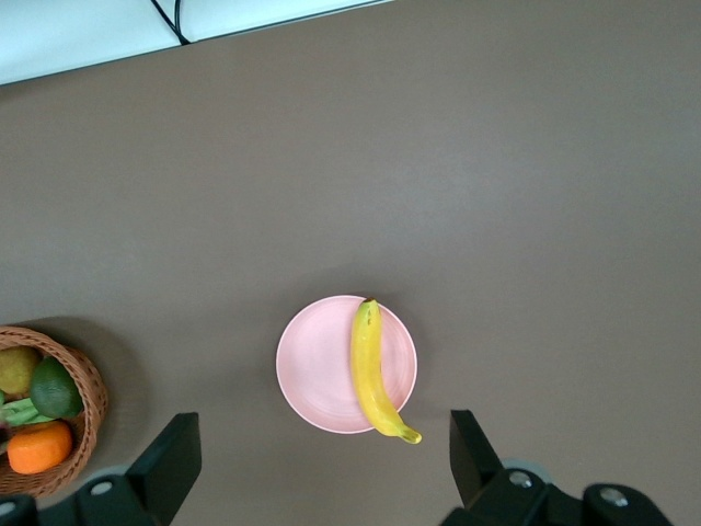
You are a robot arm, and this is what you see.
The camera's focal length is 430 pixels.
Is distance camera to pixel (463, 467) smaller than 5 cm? no
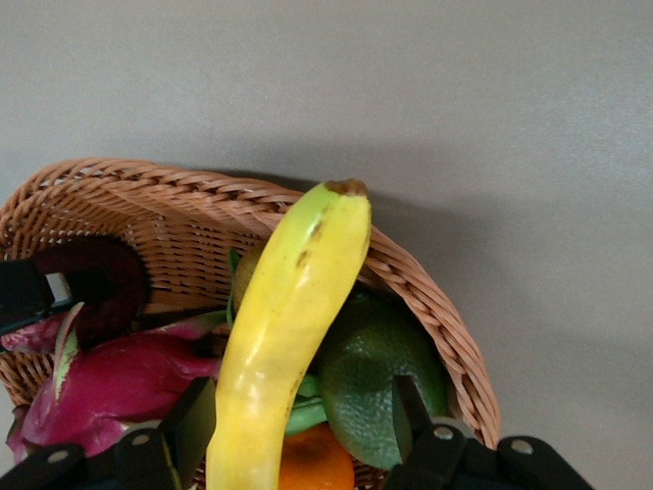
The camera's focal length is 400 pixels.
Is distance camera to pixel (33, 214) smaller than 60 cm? yes
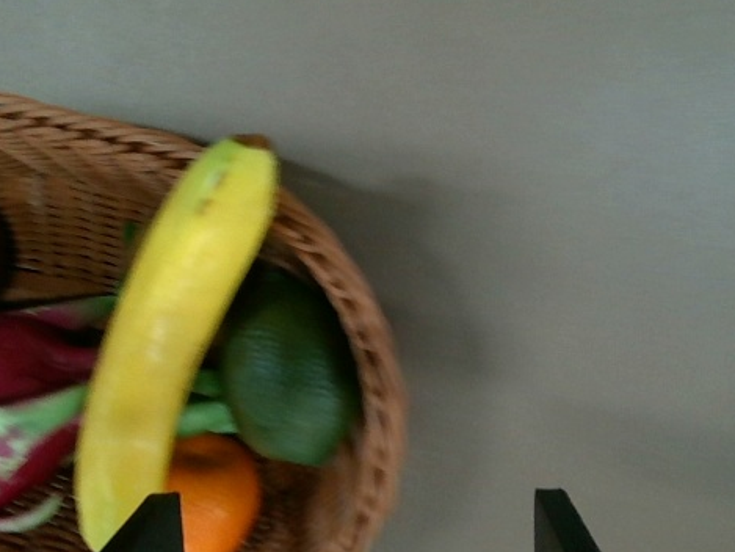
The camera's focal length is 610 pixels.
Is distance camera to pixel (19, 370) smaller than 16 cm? no
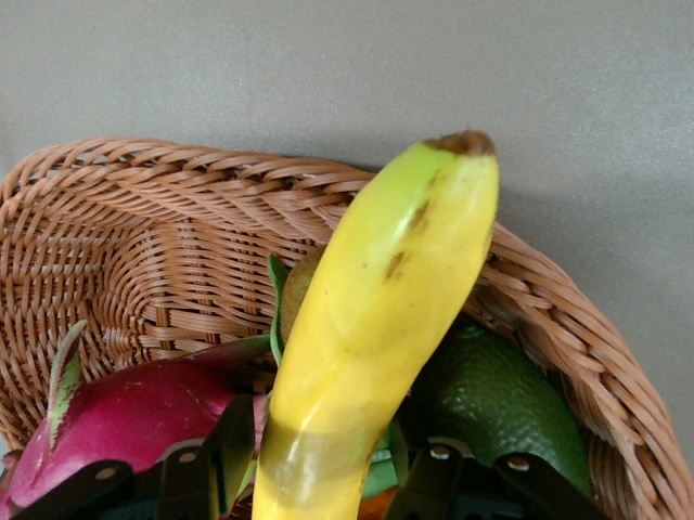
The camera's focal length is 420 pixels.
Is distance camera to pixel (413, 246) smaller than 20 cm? yes
